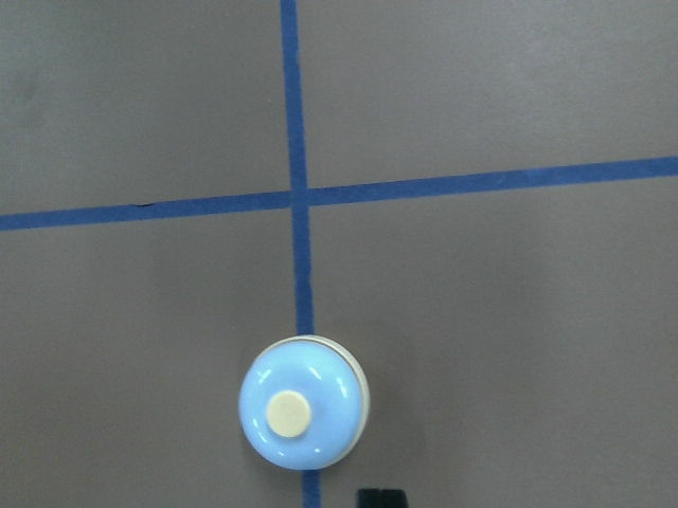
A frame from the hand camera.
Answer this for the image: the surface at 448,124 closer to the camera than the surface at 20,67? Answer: yes
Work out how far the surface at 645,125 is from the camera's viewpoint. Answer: approximately 25.0 cm
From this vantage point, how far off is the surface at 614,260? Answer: approximately 24.2 cm
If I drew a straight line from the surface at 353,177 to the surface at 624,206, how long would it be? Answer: approximately 13.9 cm
